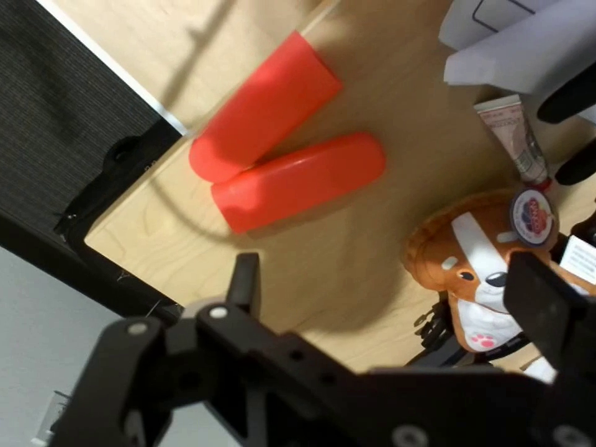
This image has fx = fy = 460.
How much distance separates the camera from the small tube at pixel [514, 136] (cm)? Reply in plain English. The camera sees the small tube at pixel [514, 136] at a depth of 28.9 centimeters.
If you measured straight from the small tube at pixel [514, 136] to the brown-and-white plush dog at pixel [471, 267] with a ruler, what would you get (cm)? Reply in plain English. The segment joining the small tube at pixel [514, 136] and the brown-and-white plush dog at pixel [471, 267] has a length of 8.8 centimeters.
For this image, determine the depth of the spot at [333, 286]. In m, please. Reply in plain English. The spot at [333, 286] has a depth from the camera of 0.381 meters.
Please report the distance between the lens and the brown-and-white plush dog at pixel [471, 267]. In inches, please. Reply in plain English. The brown-and-white plush dog at pixel [471, 267] lies at roughly 11.9 inches from the camera.
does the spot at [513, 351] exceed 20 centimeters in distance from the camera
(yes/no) yes
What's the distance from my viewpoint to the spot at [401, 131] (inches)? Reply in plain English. Along the camera's viewing axis, the spot at [401, 131] is 11.9 inches out.
